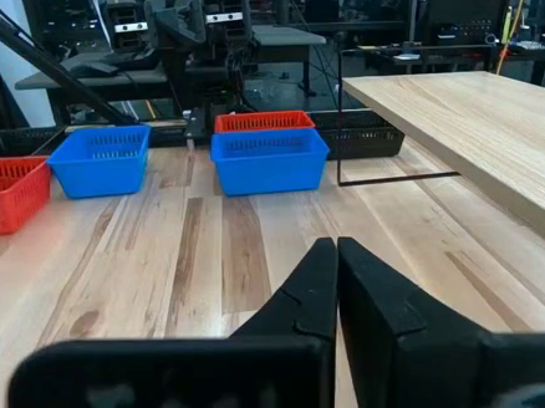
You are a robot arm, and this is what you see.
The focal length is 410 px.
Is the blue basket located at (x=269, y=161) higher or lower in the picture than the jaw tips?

higher

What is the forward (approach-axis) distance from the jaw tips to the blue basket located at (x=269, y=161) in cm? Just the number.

41.0

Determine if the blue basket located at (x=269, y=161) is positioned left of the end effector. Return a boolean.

true

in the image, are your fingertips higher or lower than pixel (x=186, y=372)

higher

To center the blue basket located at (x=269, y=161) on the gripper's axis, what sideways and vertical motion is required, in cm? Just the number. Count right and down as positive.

-5.1, 9.9

